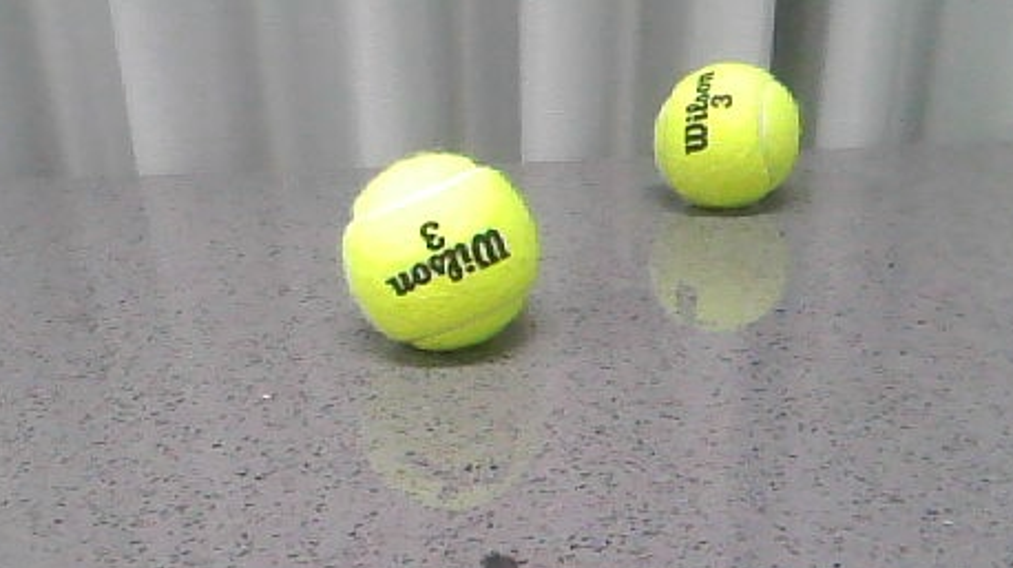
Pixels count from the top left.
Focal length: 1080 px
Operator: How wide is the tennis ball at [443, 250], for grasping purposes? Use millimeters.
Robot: 67
